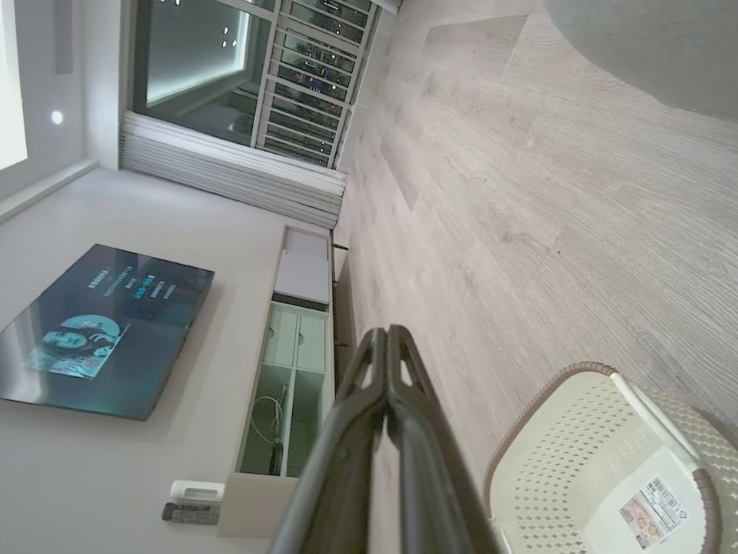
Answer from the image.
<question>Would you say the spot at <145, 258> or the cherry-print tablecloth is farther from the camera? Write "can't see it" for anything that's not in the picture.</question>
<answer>can't see it</answer>
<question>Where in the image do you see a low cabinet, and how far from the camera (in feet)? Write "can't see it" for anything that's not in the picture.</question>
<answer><293, 338>, 6 ft</answer>
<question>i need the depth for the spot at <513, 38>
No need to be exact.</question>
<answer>From the lens, the spot at <513, 38> is about 4 ft away.</answer>
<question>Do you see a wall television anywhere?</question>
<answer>Yes</answer>
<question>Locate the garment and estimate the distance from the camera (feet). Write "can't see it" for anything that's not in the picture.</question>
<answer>can't see it</answer>
